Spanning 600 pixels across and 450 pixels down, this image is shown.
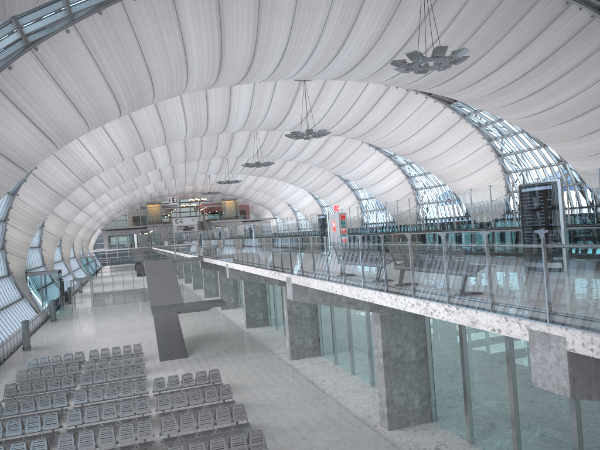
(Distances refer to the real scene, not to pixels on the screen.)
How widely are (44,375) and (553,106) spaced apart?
37266 mm

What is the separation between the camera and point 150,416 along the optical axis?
1754 cm

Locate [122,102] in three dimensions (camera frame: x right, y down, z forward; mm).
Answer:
(-10055, -6908, 29380)

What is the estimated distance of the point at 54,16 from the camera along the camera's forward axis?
22037mm

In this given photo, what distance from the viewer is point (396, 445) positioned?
1483 centimetres

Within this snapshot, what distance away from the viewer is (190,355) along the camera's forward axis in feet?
90.4

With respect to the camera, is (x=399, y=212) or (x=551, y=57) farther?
(x=551, y=57)

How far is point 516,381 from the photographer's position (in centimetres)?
1269

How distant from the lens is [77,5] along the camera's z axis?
22336 mm

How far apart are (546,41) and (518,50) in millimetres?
1742

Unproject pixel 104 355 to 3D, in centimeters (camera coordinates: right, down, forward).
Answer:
(-1002, 668, 2664)

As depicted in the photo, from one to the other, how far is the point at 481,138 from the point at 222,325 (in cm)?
3356

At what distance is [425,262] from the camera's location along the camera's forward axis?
26.8 feet

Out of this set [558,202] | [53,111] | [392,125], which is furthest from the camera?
[392,125]

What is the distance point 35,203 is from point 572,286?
1781 inches

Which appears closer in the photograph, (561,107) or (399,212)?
(399,212)

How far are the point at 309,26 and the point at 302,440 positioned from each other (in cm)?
2236

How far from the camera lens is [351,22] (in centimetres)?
2986

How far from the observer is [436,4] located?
29829mm

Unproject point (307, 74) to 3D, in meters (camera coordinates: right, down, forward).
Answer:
(0.50, -10.37, 35.71)

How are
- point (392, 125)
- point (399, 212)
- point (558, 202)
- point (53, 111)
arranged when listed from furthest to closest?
point (392, 125)
point (53, 111)
point (399, 212)
point (558, 202)

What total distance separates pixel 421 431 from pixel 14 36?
21.7m

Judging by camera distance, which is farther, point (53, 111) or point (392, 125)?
point (392, 125)
